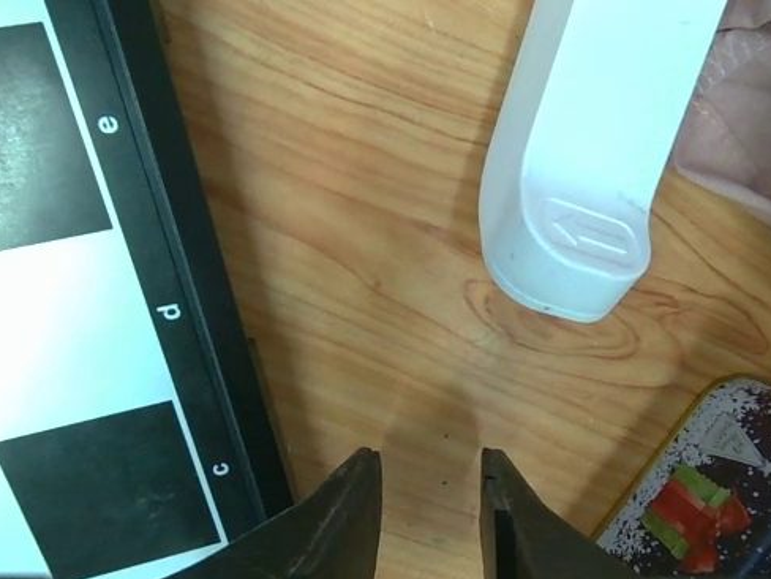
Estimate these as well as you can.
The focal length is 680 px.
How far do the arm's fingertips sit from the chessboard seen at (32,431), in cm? 7.6 centimeters
